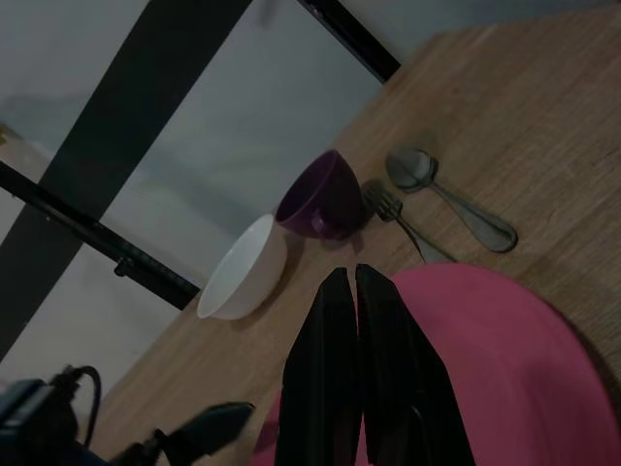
> How far from the camera would you say pixel (364,163) is in inches? Tell me briefly.
I'd say 18.3 inches.
> Pixel (247,406) — depth in inches? Tell me briefly.
Maybe 9.7 inches.
> What's the depth to pixel (81,448) in inches? Tell me briefly.
Around 9.3 inches.
> Looking at this photo, would you say pixel (254,301) is nearer to the camera than pixel (232,263)?
yes
> please estimate depth for pixel (257,272)
Use inches. Tell me briefly.
Somewhere near 16.5 inches.
> Is pixel (605,304) less than 15 inches away from where the picture was taken?
yes
